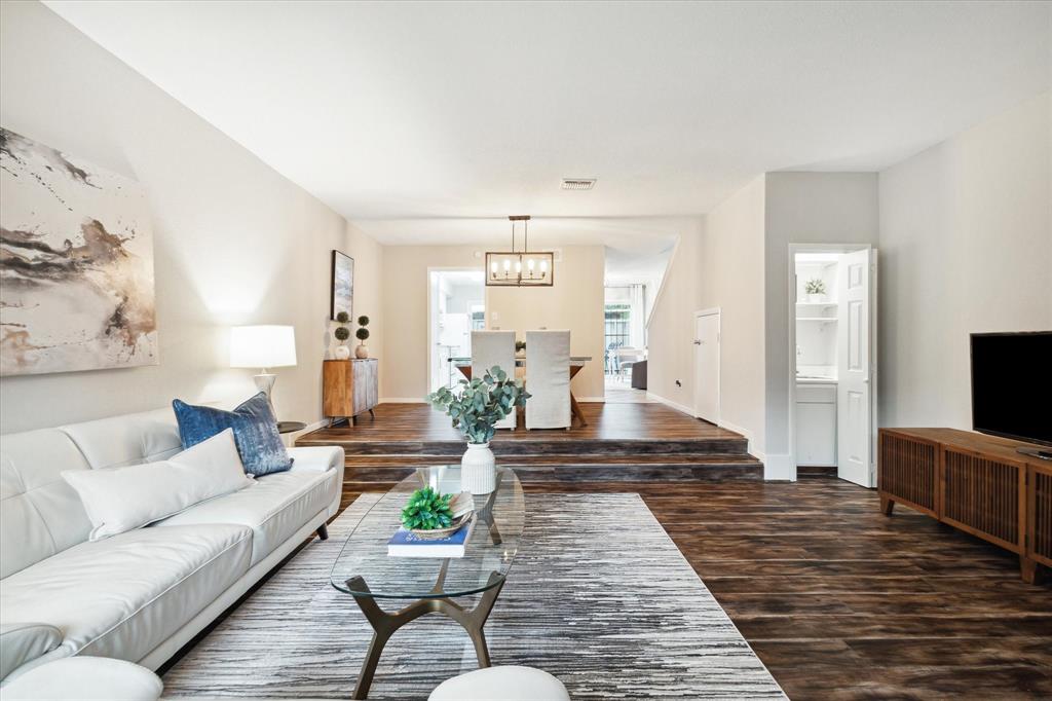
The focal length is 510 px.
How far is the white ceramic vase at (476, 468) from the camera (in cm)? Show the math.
Edge pixels: (478, 443), (478, 495)
Real span ≈ 26.5 cm
Apparent span = 495 - 443 = 52 px
Depth = focal length · real span / apparent span = 510 · 26.5 / 52 = 259.9 cm
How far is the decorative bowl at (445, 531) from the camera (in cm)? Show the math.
Edge pixels: (410, 534), (474, 515)
Real span ≈ 25.2 cm
Apparent span = √((474 - 410)² + (534 - 515)²) = 67 px
Depth = focal length · real span / apparent span = 510 · 25.2 / 67 = 191.8 cm
